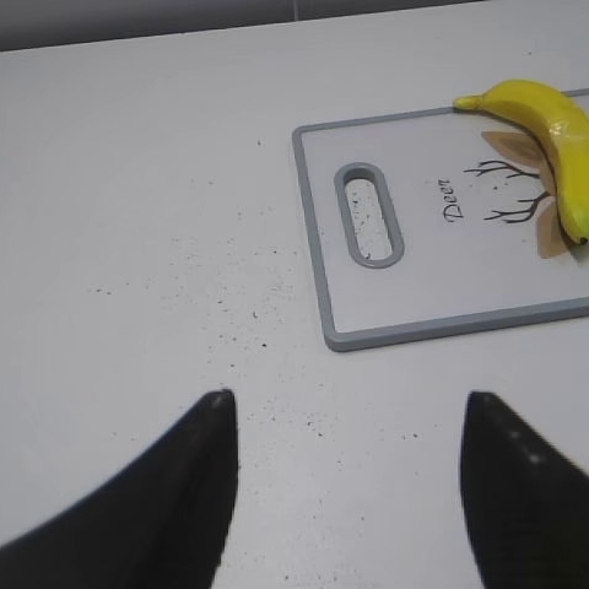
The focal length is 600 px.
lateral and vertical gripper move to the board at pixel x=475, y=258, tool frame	right by 94 mm, down by 67 mm
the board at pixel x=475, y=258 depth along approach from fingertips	311 mm
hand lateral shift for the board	right by 94 mm
